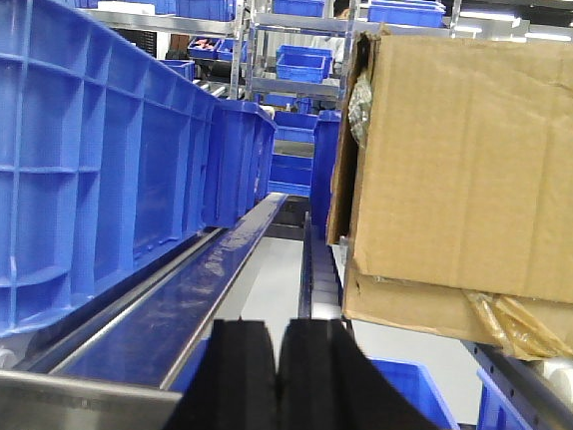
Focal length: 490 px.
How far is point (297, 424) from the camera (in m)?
0.08
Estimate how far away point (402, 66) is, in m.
0.32
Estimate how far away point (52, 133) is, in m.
0.26
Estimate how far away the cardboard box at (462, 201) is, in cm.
31.8
